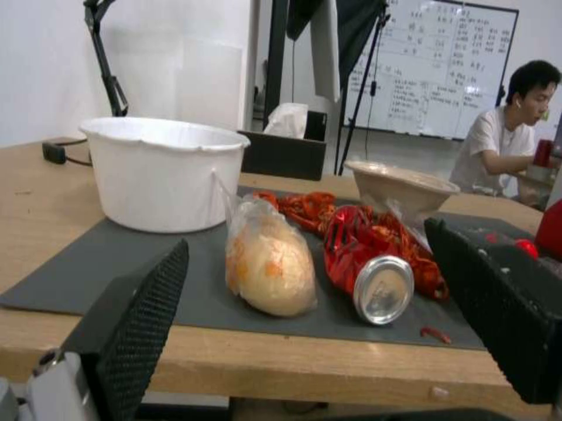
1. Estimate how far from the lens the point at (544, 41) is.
2349 millimeters.
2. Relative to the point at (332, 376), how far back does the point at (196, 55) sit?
481 millimeters.
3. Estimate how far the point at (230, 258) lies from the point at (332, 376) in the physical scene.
118 millimeters.
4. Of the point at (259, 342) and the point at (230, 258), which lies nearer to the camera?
The point at (259, 342).
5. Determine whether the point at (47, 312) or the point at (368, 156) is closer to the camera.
The point at (47, 312).
